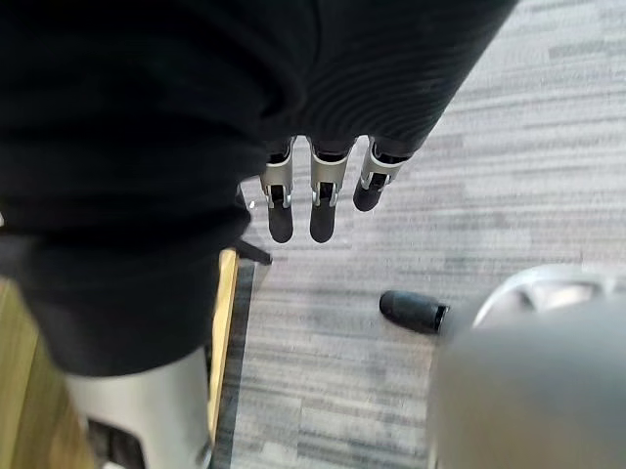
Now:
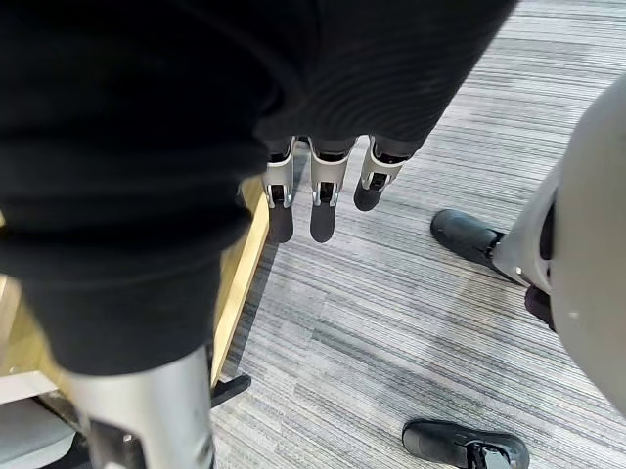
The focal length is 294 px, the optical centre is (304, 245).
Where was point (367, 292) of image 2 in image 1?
[341, 389]
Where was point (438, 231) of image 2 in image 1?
[388, 310]
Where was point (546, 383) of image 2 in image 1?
hidden
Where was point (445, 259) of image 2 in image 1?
[403, 337]
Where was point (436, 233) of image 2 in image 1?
[387, 313]
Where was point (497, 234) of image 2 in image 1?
[439, 309]
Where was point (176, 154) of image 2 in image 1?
on the gripper
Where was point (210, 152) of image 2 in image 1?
on the gripper
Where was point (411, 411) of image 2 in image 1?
out of view
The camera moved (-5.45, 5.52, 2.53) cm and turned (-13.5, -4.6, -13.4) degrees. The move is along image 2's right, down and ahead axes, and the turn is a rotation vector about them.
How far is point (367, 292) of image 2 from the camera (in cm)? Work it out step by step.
Same point in image 1: (341, 389)
Lens distortion: small
Corrected for the turn = (341, 389) rotated by (13.5, 4.6, 13.4) degrees = (337, 319)
Shift in x = 337 - 367 = -30 px
Pixels from centre = 337 - 304 = 33 px
Depth = (focal length × move right - pixels from centre × move ahead) / shift = (294 × (-5.45) - 33 × 2.53) / (-30) = (-1602.3 - 83.49) / (-30) = -1685.79 / (-30) = 56.2 cm
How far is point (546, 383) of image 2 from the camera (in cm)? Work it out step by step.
Same point in image 1: hidden, so can't triangulate
Estimated depth ≈ 43.6 cm
